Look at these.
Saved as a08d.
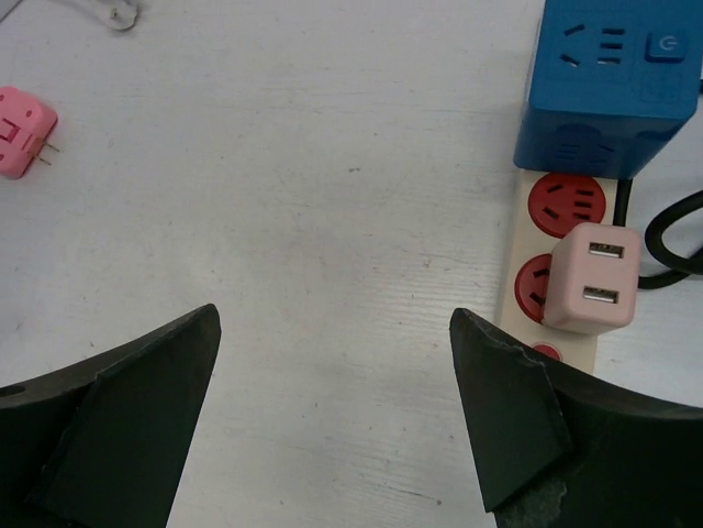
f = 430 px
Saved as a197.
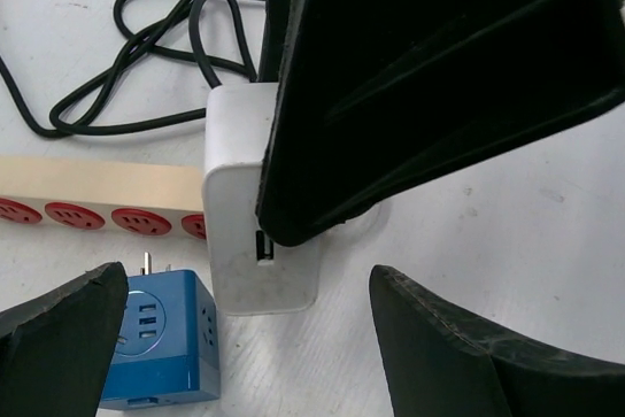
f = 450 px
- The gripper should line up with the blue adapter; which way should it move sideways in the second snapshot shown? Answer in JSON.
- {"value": "left"}
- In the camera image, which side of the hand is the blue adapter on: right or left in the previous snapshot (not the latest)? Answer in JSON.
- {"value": "right"}
